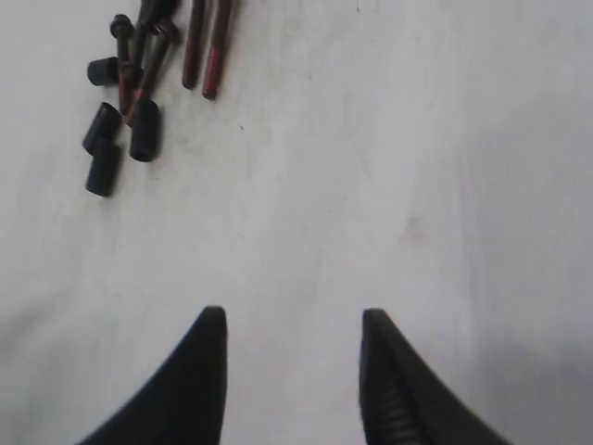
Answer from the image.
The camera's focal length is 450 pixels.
depth from camera for the surface at (146, 303)
Give it in cm.
27.2 cm
How far from the surface at (254, 125) is the surface at (47, 198) in cm?
19.6 cm
Q: distance between the surface at (146, 303) and the surface at (301, 127) in cm?
13.9 cm
How much deeper does the surface at (301, 127) sit in the image than the surface at (484, 413) in cm?
7.4 cm
the depth at the surface at (556, 24) in cm?
18.0 cm
Quick sanity check: the surface at (223, 298) more than 11 cm out from the camera? Write 1 for yes and 0 for no.
1
need distance the surface at (223, 298) to the surface at (484, 413)
Give it in cm.
13.0 cm
